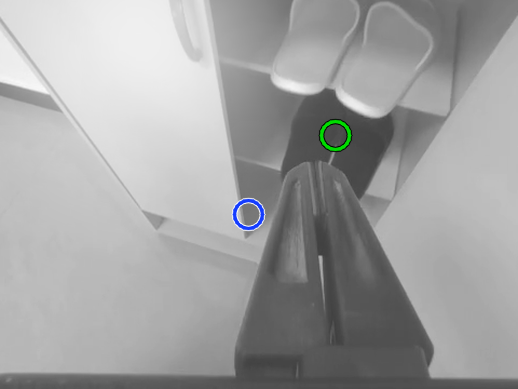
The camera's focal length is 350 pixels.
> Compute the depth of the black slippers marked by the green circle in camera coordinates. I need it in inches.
24.0
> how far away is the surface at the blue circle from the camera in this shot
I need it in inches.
32.7
